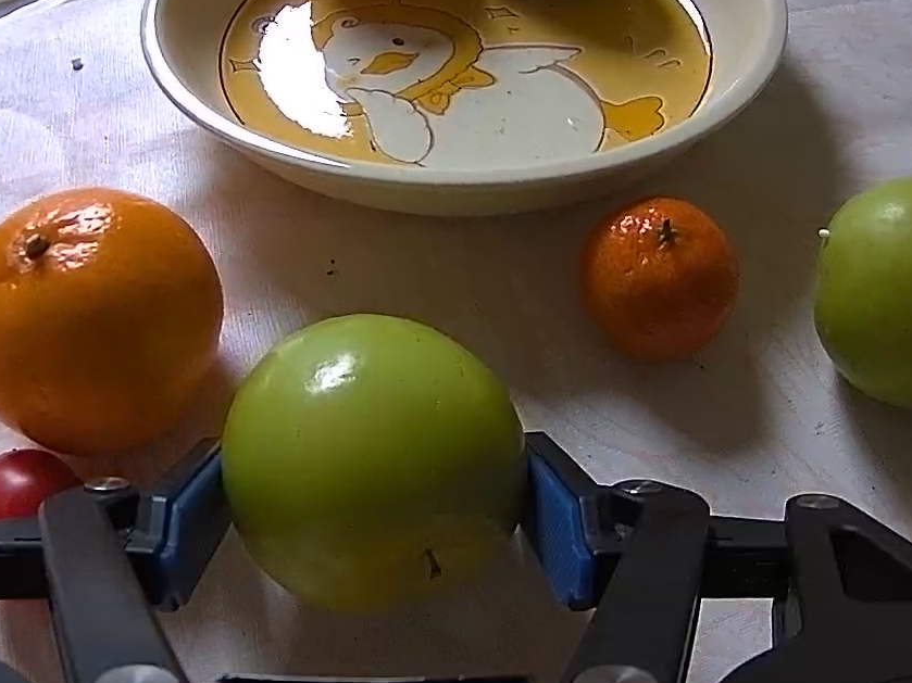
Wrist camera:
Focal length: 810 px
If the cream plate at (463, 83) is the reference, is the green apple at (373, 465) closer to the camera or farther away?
closer
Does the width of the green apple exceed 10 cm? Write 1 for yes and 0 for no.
0
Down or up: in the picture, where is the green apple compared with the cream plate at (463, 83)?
down
